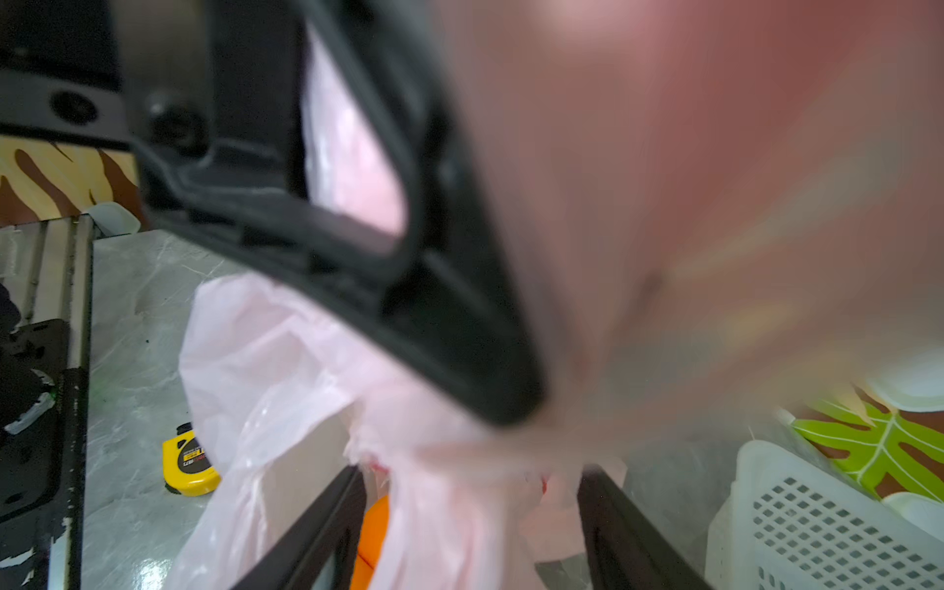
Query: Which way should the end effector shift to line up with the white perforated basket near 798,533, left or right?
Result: right
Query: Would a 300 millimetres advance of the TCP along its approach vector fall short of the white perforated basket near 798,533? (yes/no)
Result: no
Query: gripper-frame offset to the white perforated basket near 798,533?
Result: 311 millimetres to the right; 243 millimetres down; 127 millimetres forward
